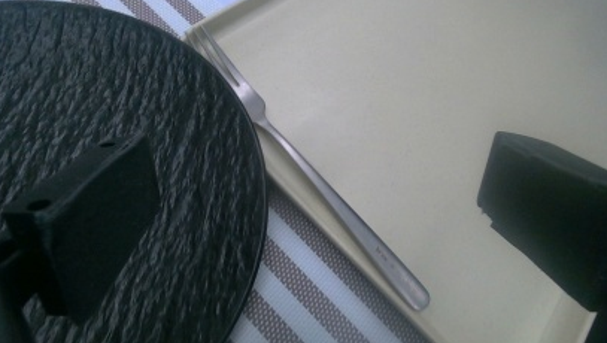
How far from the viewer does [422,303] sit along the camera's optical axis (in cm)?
16.2

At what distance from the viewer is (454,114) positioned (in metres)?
0.213

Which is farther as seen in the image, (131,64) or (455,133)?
(455,133)

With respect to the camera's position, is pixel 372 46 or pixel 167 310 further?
pixel 372 46

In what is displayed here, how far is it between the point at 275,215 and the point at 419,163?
92mm

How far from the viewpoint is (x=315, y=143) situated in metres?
0.188

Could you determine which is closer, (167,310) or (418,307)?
(167,310)

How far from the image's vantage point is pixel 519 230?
75mm

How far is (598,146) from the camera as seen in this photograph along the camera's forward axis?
0.749 feet

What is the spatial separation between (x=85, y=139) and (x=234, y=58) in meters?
0.095

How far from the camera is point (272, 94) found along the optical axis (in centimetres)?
19.5

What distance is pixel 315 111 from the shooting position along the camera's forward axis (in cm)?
19.6

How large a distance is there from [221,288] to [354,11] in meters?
0.202

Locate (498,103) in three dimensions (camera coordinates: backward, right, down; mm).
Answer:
(-224, 135, -47)

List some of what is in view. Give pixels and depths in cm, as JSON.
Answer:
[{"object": "fork", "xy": [330, 197], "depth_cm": 17.5}, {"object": "plate", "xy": [94, 106], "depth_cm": 16.0}, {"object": "mat", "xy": [310, 293], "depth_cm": 15.9}, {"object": "tray", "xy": [431, 106], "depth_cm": 21.2}]

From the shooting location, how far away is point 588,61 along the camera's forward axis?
0.262 meters

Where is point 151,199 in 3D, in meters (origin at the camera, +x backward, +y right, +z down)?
(-0.081, -0.039, 0.007)

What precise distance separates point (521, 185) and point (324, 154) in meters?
0.119
